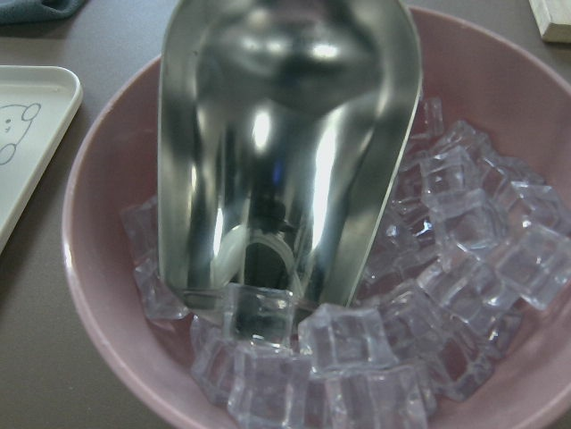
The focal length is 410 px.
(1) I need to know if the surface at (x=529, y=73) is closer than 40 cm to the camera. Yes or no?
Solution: yes
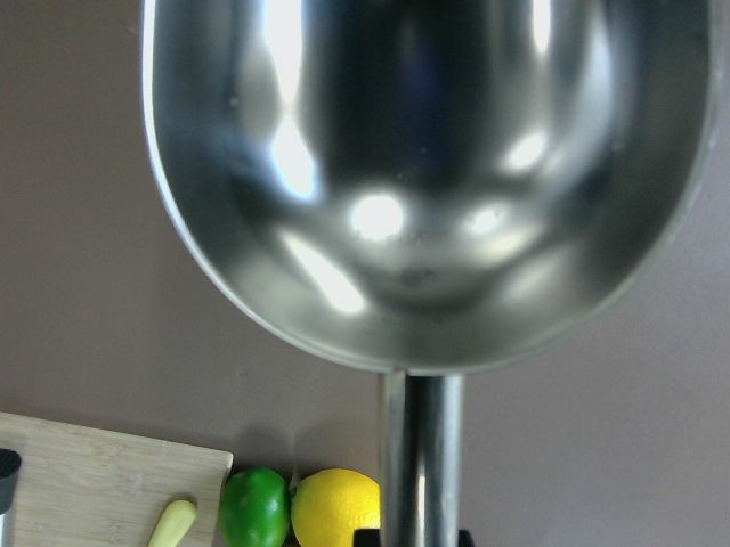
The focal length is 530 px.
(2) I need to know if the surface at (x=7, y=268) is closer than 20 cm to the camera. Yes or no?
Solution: no
